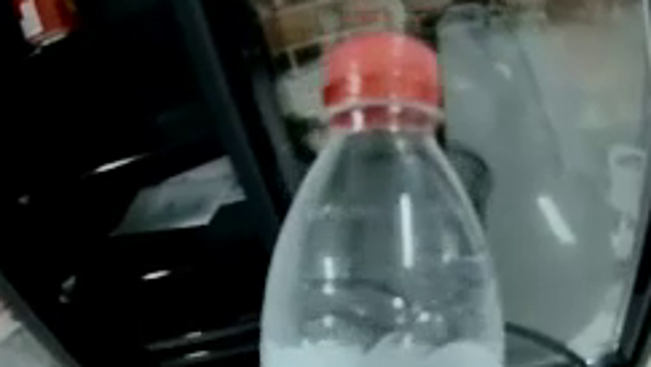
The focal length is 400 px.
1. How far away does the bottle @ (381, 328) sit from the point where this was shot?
about 7.8 cm
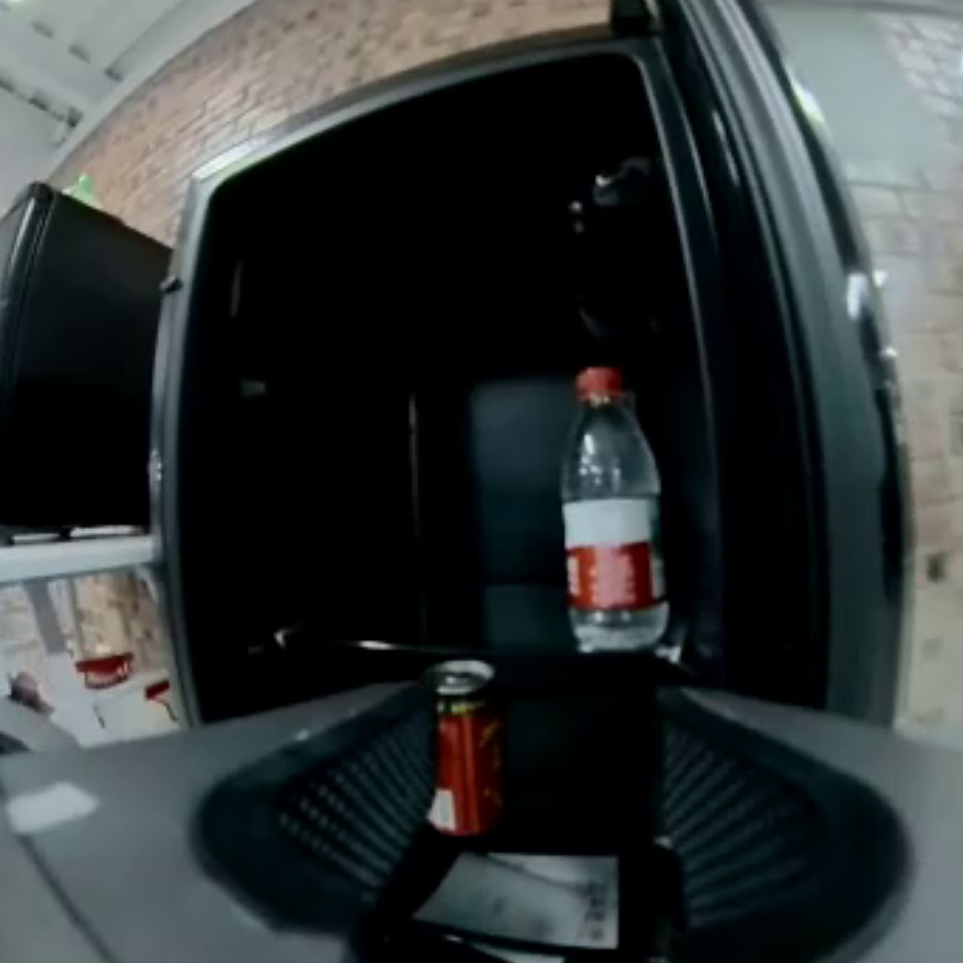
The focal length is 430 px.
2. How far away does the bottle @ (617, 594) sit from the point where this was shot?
about 24.2 cm
